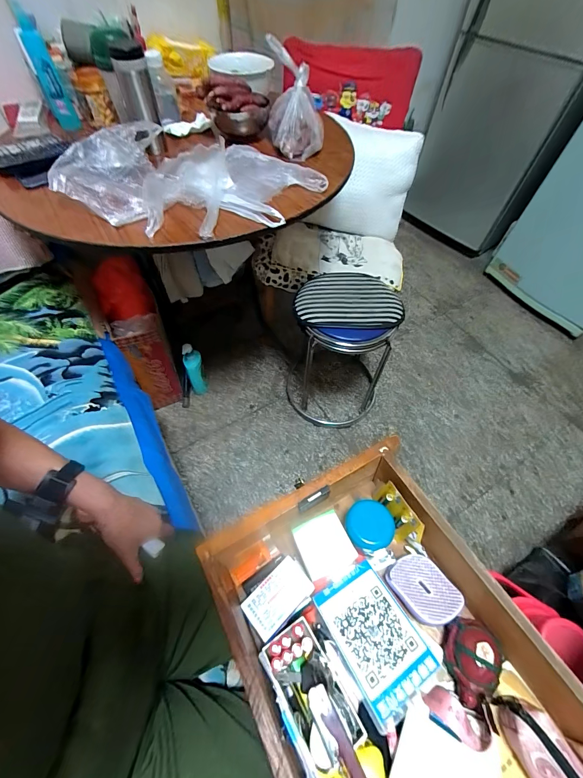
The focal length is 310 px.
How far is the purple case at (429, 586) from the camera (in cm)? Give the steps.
Endpoints: (397, 559), (452, 620)
Actual size ≈ 11.4 cm
Apparent size = √((452 − 397)² + (620 − 559)²) = 82 px
Depth = focal length × actual size / apparent size = 310 × 11.4 / 82 = 43.1 cm
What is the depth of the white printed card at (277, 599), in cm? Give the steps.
Endpoints: (304, 572), (250, 626)
Actual size ≈ 10.6 cm
Apparent size = √((304 − 250)² + (626 − 572)²) = 76 px
Depth = focal length × actual size / apparent size = 310 × 10.6 / 76 = 43.2 cm
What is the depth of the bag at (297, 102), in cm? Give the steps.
Endpoints: (282, 44), (286, 158)
Actual size ≈ 26.4 cm
Apparent size = √((286 − 282)² + (158 − 44)²) = 114 px
Depth = focal length × actual size / apparent size = 310 × 26.4 / 114 = 71.8 cm
